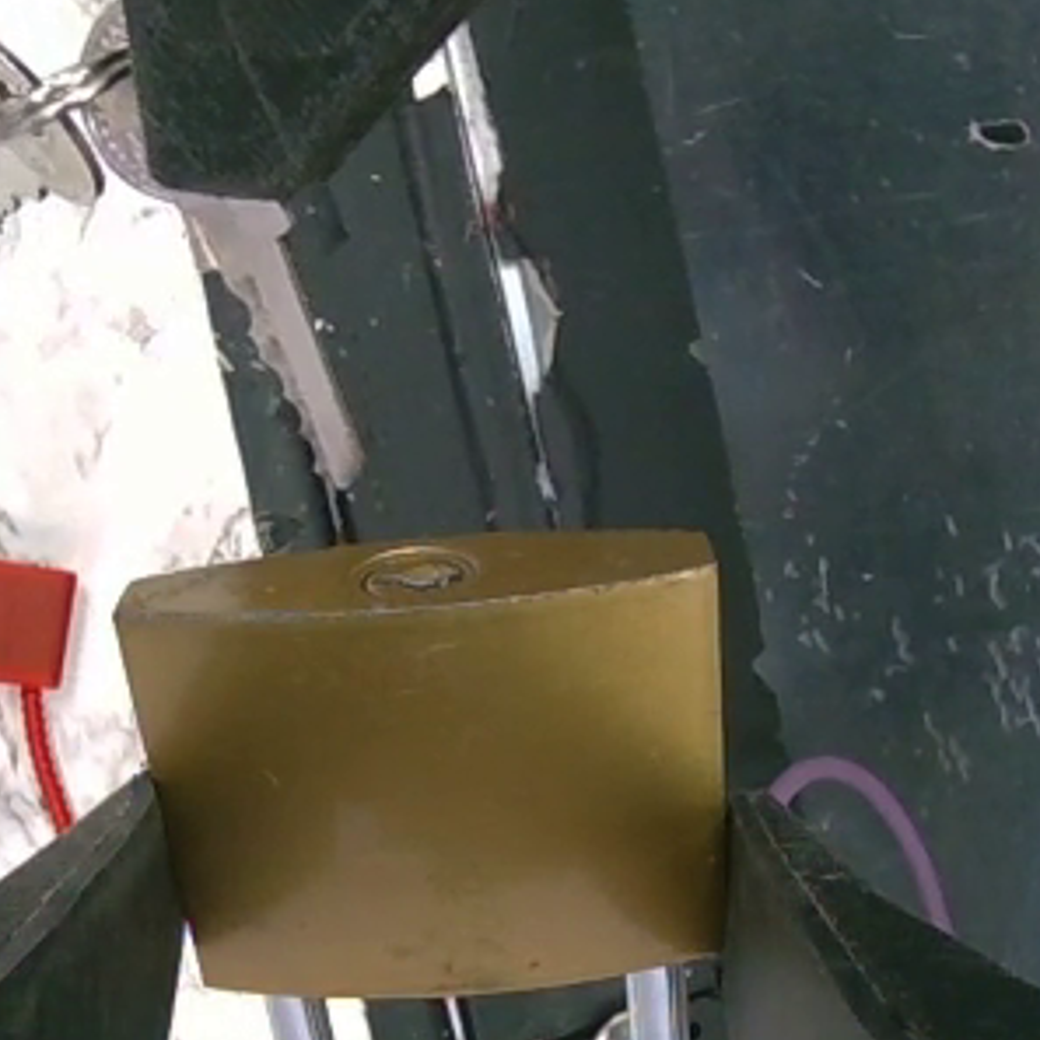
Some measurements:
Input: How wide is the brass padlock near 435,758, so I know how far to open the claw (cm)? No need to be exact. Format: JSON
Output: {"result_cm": 5}
